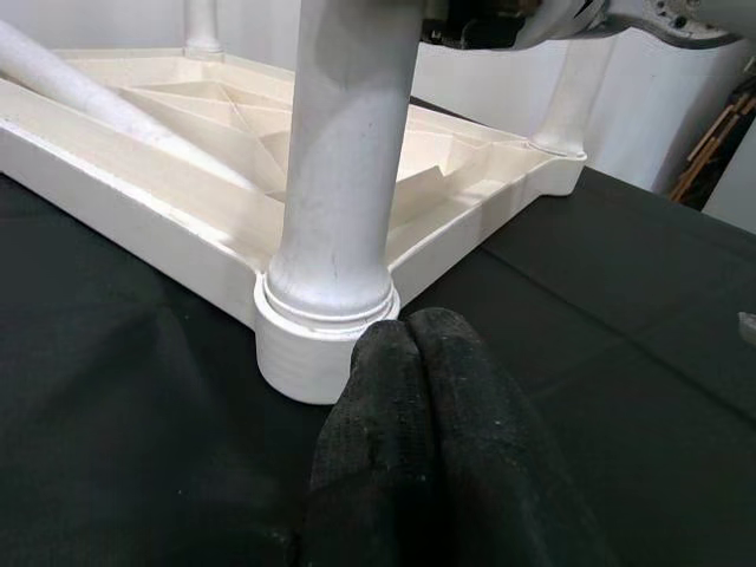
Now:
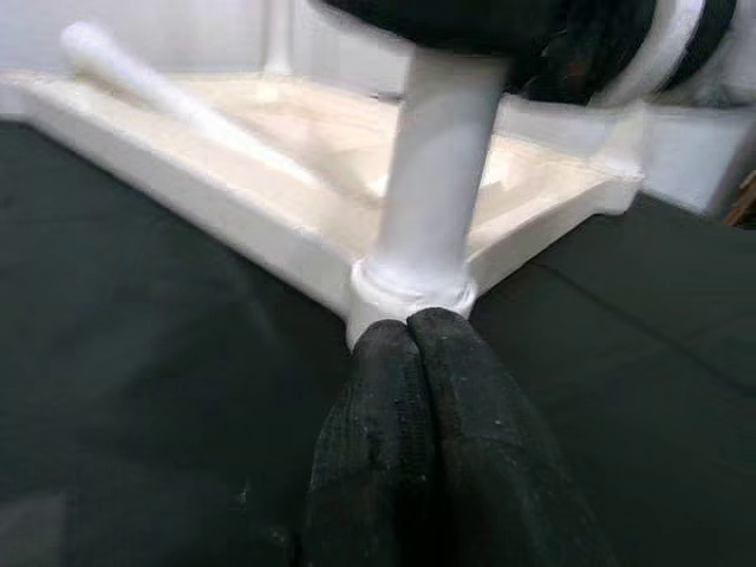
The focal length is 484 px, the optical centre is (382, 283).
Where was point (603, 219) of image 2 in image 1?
[549, 200]
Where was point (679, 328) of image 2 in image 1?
[623, 320]
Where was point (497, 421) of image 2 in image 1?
on the gripper
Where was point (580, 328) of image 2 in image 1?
[521, 327]
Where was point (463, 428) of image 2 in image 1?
on the gripper
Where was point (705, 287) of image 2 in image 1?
[650, 271]
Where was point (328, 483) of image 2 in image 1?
on the gripper
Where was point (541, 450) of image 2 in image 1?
on the gripper
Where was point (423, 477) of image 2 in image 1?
on the gripper
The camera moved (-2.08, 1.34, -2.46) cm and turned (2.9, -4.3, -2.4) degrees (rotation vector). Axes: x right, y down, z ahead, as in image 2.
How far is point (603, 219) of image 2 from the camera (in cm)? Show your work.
Same point in image 1: (549, 200)
Lens distortion: small
Without the rotation = (549, 200) rotated by (-2.9, 4.3, 2.4) degrees = (592, 231)
Parallax in y = 231 - 219 = 12 px
Pixels from centre = 231 - 283 = -52 px
Depth = (focal length * move down - pixels from centre * move ahead) / parallax = (484 * 1.34 - (-52) * (-2.46)) / 12 = (648.56 - 127.92) / 12 = 520.64 / 12 = 43.4 cm
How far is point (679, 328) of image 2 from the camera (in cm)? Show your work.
Same point in image 1: (623, 320)
Lens distortion: small
Without the rotation = (623, 320) rotated by (-2.9, 4.3, 2.4) degrees = (669, 358)
Parallax in y = 358 - 328 = 30 px
Pixels from centre = 358 - 283 = 75 px
Depth = (focal length * move down - pixels from centre * move ahead) / parallax = (484 * 1.34 - 75 * (-2.46)) / 30 = (648.56 - (-184.5)) / 30 = 833.06 / 30 = 27.8 cm
